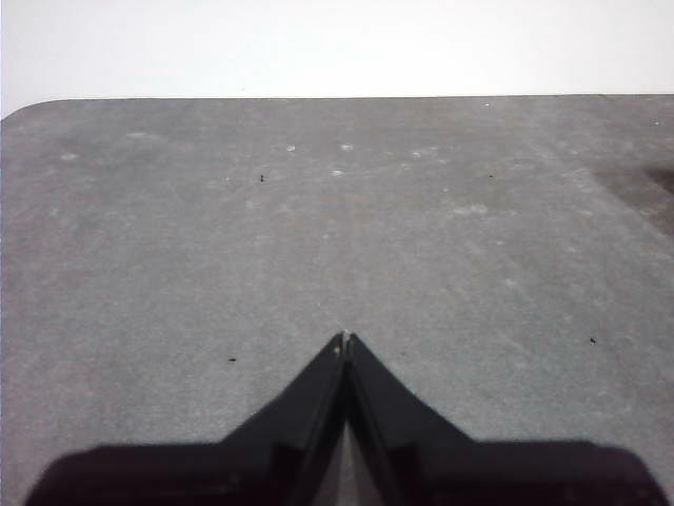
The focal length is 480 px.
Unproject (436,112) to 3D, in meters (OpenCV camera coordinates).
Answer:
(0.126, -0.194, 0.659)

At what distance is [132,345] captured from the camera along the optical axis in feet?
0.929

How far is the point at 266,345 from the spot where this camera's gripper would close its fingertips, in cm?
16.2

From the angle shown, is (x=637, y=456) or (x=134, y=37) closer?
(x=637, y=456)

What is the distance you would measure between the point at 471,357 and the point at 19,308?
0.285 m

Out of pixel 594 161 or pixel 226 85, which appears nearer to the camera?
pixel 594 161

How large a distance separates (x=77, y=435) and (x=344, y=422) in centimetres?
17.7

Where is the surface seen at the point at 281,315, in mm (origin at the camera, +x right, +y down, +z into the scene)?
(-41, 40, 307)

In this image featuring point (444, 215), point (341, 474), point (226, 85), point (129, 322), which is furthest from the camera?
point (226, 85)

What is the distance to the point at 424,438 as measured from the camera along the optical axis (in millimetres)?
79

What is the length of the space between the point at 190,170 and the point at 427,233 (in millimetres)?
252

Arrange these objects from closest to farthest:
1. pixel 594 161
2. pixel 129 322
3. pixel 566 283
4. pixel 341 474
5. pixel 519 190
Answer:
pixel 341 474 < pixel 129 322 < pixel 566 283 < pixel 519 190 < pixel 594 161

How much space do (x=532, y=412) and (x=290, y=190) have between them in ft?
0.954

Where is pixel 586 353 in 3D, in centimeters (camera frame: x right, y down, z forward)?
(14.3, 5.9, 28.4)

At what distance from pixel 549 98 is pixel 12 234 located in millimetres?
693

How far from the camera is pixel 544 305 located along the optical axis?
32.1 centimetres

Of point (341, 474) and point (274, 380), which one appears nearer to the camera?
point (341, 474)

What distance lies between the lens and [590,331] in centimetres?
30.0

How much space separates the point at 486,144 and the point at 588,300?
28.3 cm

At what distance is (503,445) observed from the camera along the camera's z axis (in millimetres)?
58

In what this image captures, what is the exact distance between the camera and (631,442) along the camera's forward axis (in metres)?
0.235

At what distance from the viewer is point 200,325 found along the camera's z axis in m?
0.298

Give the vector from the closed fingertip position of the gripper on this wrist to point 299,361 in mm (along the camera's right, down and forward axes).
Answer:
(-26, 35, 143)

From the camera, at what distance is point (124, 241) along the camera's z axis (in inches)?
14.74

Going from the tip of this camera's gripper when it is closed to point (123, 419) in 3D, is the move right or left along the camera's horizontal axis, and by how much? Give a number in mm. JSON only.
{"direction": "left", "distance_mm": 111}

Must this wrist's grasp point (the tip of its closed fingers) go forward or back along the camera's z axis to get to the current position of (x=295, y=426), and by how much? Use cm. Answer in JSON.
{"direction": "back", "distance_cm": 4.9}

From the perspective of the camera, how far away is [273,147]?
0.542 metres
